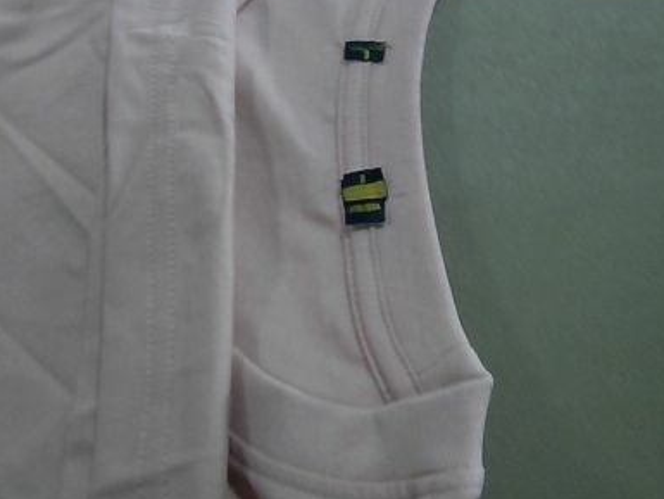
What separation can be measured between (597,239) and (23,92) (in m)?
0.181

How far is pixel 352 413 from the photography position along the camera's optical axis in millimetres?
207

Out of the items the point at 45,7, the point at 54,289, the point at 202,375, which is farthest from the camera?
the point at 45,7

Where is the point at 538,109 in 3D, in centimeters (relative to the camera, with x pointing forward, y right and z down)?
(23.9, 6.3, -4.2)

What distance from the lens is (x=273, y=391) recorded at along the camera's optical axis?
210 mm

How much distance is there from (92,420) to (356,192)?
3.76 inches

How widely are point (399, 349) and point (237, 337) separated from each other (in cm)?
4.4

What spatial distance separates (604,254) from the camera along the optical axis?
0.223m

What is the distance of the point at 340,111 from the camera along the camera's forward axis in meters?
0.240

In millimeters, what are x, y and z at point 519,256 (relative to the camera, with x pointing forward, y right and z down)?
(223, 52, 2)

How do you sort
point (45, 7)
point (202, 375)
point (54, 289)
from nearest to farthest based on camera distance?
point (202, 375)
point (54, 289)
point (45, 7)

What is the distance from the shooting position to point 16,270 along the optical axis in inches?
9.24

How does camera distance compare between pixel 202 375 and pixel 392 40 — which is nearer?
pixel 202 375

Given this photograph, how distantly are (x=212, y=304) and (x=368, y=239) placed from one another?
0.156 ft

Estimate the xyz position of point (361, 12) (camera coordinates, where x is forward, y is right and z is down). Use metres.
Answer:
(0.249, 0.009, -0.075)

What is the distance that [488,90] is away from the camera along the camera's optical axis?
9.48 inches

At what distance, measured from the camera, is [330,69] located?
0.245 metres

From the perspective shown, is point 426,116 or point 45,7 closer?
point 426,116

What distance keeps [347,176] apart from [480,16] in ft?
0.228

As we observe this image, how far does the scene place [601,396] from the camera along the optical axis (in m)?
0.209

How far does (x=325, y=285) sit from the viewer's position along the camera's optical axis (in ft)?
0.739

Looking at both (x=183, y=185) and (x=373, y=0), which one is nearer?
(x=183, y=185)
